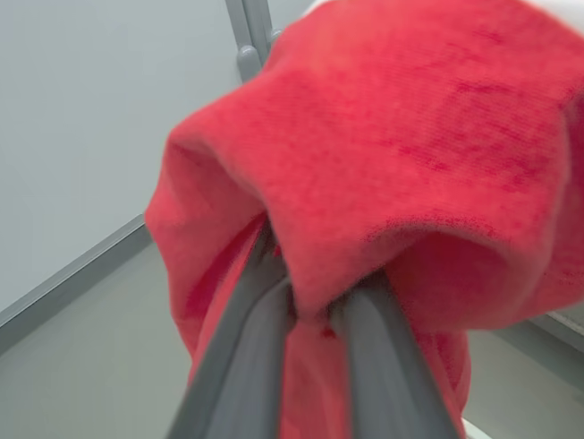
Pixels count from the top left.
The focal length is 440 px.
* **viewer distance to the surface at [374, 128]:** 3 in
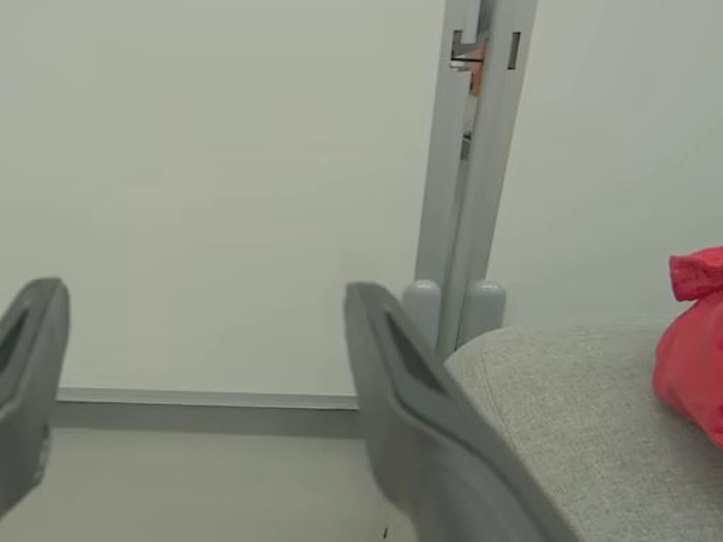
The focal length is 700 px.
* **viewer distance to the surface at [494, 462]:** 3 in
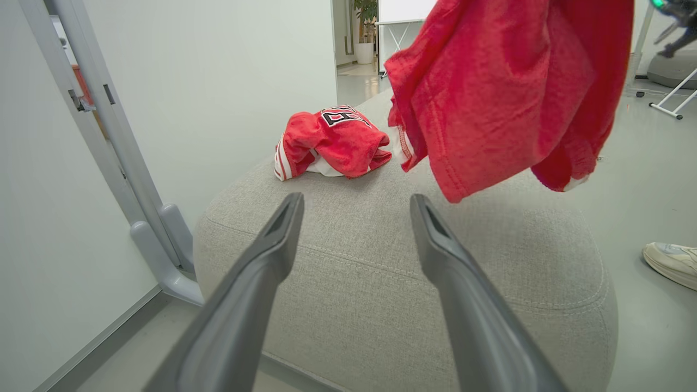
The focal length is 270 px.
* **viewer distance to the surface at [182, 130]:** 23 in
